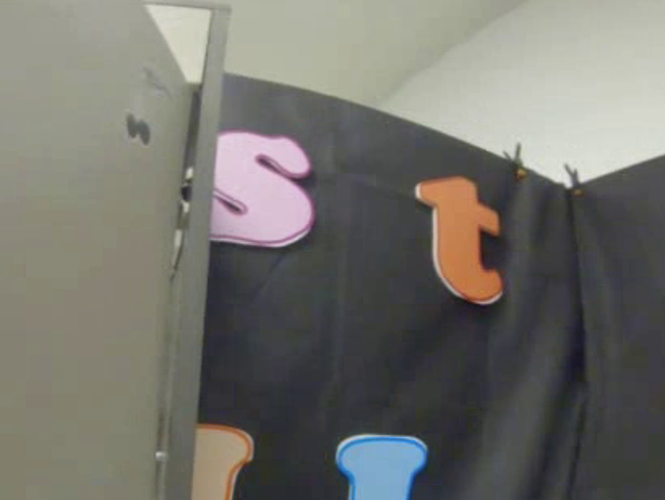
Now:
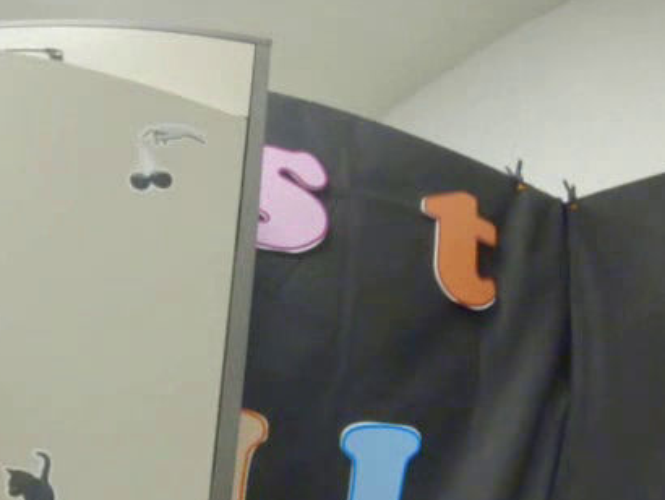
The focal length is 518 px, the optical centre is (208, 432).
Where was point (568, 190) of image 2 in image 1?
[571, 175]
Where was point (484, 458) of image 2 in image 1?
[496, 469]
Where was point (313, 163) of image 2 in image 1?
[294, 148]
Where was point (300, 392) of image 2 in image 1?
[288, 403]
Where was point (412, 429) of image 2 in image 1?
[417, 440]
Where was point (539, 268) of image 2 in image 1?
[546, 260]
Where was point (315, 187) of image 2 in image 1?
[297, 174]
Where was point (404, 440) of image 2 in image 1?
[408, 453]
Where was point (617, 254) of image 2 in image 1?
[627, 241]
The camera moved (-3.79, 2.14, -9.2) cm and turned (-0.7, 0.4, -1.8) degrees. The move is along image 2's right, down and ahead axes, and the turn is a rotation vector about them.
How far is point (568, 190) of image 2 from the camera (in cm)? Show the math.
In image 1: (571, 175)
Lens distortion: too large to triangulate
Depth ≈ 100.5 cm
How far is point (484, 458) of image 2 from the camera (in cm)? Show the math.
In image 1: (496, 469)
Lens distortion: too large to triangulate
Depth ≈ 92.7 cm
